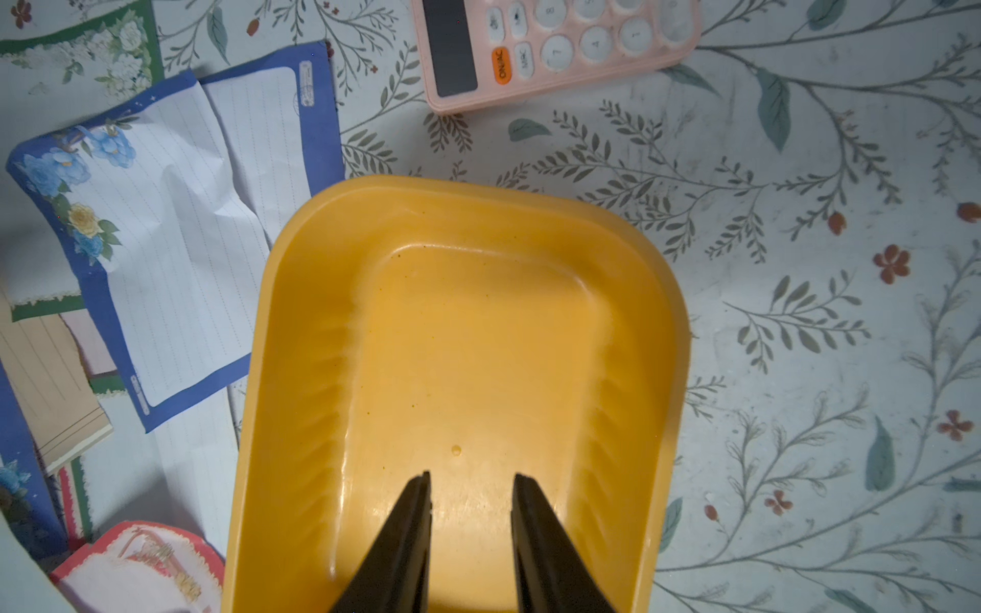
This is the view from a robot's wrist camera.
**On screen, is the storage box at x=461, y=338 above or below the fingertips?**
above

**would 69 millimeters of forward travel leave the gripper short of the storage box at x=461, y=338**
yes

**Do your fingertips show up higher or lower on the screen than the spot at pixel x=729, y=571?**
higher

